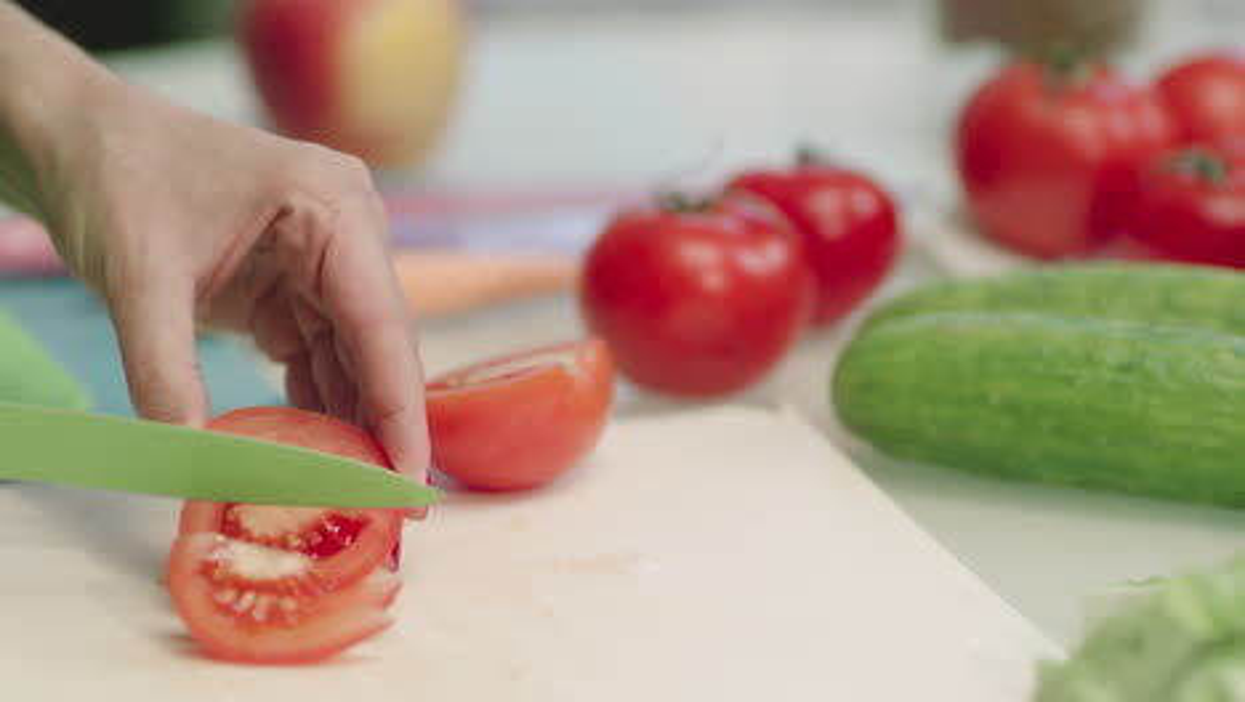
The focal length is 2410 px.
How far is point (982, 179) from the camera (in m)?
0.942
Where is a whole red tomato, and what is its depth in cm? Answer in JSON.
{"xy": [698, 293], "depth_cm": 75.4}
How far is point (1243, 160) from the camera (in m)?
0.840
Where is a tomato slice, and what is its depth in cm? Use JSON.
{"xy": [272, 602], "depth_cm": 56.8}
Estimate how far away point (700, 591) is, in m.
0.605
